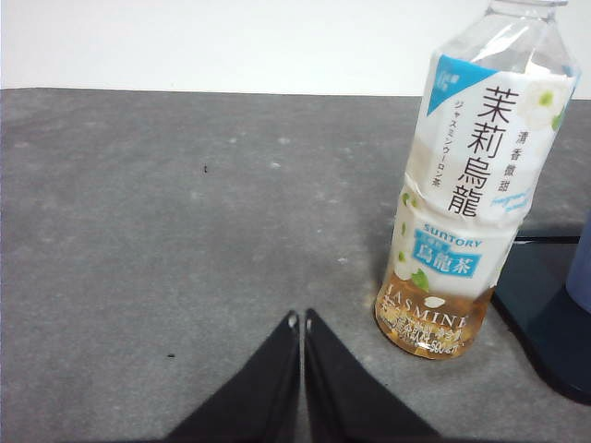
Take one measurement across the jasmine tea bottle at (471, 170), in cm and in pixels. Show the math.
True span ≈ 6.1 cm
Opposite edges: (411, 148), (533, 193)
Span in pixels = sqrt((533 - 411)^2 + (193 - 148)^2) = 130 px
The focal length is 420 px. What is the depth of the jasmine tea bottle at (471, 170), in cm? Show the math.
Distance = focal length * true span / span in pixels = 420 * 6.1 / 130 = 19.7 cm
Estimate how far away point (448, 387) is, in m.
0.243
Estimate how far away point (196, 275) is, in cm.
30.9
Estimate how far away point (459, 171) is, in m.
0.194
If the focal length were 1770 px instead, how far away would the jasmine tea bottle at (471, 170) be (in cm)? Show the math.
Distance = focal length * true span / span in pixels = 1770 * 6.1 / 130 = 83.1 cm
